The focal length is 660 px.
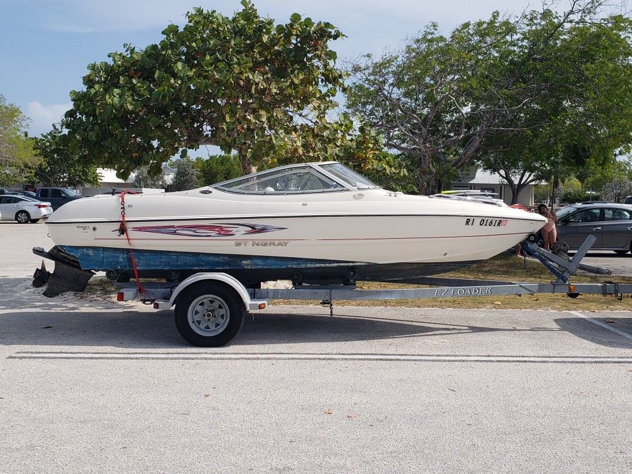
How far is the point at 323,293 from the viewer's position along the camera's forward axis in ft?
25.2

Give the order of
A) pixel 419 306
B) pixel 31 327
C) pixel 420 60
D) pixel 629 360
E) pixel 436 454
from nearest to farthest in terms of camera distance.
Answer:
pixel 436 454 → pixel 629 360 → pixel 31 327 → pixel 419 306 → pixel 420 60

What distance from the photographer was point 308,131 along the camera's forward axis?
11.4 meters

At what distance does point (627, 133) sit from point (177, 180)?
215ft

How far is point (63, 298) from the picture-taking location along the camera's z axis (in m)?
10.6

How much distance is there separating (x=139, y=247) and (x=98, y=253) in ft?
1.70

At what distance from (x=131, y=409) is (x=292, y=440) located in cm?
145

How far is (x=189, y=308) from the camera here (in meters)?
7.39

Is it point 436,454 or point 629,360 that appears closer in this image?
point 436,454

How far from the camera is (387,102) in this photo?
55.6ft

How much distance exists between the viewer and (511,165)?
30094mm

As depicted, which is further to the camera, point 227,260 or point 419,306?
point 419,306

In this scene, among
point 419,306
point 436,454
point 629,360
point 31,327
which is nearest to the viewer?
point 436,454

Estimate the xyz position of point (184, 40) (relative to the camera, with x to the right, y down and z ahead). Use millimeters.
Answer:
(-2096, -3136, 10453)

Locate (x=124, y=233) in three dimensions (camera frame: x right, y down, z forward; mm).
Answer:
(-2242, -40, 7668)

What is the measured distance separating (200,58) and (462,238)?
5.15 meters

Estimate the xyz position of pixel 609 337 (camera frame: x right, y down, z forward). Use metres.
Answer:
(3.59, 1.22, 8.00)

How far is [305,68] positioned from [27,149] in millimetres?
45125

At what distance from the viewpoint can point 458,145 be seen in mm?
18766

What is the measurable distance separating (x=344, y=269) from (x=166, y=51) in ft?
16.4

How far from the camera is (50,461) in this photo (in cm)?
422

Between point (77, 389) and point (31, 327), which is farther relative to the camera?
point (31, 327)

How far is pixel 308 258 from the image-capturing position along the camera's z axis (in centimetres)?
775
